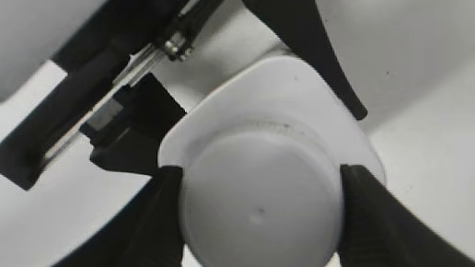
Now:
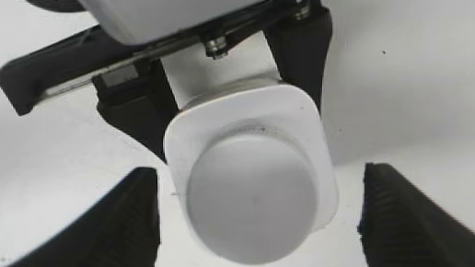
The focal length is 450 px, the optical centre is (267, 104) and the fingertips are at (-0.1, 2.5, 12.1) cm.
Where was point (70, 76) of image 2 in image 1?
[61, 133]
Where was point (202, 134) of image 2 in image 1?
[192, 150]
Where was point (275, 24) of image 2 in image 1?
out of view
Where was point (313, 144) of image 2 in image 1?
[321, 117]
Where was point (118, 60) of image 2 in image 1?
[101, 96]
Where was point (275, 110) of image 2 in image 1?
[265, 92]
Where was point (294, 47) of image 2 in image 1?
[269, 7]
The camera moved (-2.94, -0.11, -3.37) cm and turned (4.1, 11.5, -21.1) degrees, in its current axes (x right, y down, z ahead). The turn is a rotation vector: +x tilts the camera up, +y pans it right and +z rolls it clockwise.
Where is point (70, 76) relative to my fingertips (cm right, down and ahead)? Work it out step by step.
In image 1: (61, 133)
Lens distortion: small
With the camera's turn undone = (61, 133) rotated by (-4.1, -11.5, 21.1) degrees = (-62, 67)
Shift in x = -62 − 70 = -132 px
Pixels from centre = -62 − 267 = -329 px
Depth = (focal length × move right − pixels from centre × move ahead) ÷ shift = (450 × (-2.94) − (-329) × (-3.37)) ÷ (-132) = (-1323 − 1108.73) ÷ (-132) = -2431.73 ÷ (-132) = 18.4 cm
Right of the camera = (x − centre x) × depth ÷ focal length = (70 − 267) × 18.4 ÷ 450 = -8.1 cm
Down from the camera = (y − centre y) × depth ÷ focal length = (76 − 104) × 18.4 ÷ 450 = -1.1 cm
From the fingertips = (right, down, depth) − fingertips = (-8.1, -1.1, 18.4) − (-0.1, 2.5, 12.1) = (-8.0, -3.6, 6.3) cm
Between the fingers? no
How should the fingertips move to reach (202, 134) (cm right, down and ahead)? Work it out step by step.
In image 1: (192, 150)
Lens distortion: small
With the camera's turn undone = (192, 150) rotated by (-4.1, -11.5, 21.1) degrees = (77, 136)
Shift in x = 77 − 202 = -125 px
Pixels from centre = 77 − 267 = -190 px
Depth = (focal length × move right − pixels from centre × move ahead) ÷ shift = (450 × (-2.94) − (-190) × (-3.37)) ÷ (-125) = (-1323 − 640.3) ÷ (-125) = -1963.3 ÷ (-125) = 15.7 cm
Right of the camera = (x − centre x) × depth ÷ focal length = (202 − 267) × 15.7 ÷ 450 = -2.3 cm
Down from the camera = (y − centre y) × depth ÷ focal length = (134 − 104) × 15.7 ÷ 450 = 1.0 cm
From the fingertips = (right, down, depth) − fingertips = (-2.3, 1.0, 15.7) − (-0.1, 2.5, 12.1) = (-2.2, -1.5, 3.6) cm
Between the fingers? no
